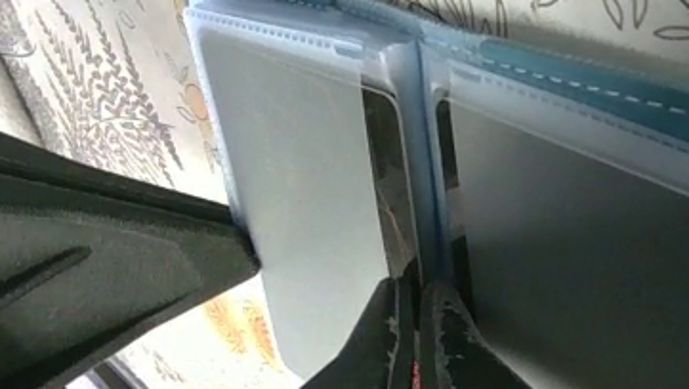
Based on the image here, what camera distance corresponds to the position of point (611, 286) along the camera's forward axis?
11.0cm

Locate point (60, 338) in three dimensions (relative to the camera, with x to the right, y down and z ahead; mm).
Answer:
(-64, 33, 194)

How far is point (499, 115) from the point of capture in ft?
0.379

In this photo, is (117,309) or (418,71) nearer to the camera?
(418,71)

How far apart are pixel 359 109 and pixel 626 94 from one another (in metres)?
0.049

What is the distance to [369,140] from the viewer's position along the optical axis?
139 mm

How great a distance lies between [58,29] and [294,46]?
0.673 feet

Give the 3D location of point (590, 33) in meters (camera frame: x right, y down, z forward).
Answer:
(0.032, -0.021, 0.104)

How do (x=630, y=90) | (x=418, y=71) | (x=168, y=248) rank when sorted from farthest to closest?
(x=168, y=248) → (x=418, y=71) → (x=630, y=90)

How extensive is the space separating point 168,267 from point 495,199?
89 mm

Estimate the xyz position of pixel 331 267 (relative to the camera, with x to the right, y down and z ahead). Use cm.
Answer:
(-0.2, 1.5, 16.9)

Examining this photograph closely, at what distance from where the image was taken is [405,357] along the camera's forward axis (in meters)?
0.105

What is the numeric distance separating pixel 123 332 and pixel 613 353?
4.57 inches

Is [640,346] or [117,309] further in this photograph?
[117,309]

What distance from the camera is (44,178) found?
18.6cm

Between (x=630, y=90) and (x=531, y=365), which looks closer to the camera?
(x=630, y=90)

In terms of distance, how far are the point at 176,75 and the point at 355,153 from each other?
0.110 meters

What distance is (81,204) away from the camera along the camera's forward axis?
0.180m

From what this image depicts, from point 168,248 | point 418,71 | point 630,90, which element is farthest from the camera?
point 168,248

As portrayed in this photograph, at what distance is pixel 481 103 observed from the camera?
0.387 feet

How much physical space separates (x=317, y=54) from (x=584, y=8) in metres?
0.052

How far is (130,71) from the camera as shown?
27.0 cm

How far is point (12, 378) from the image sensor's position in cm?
19.6
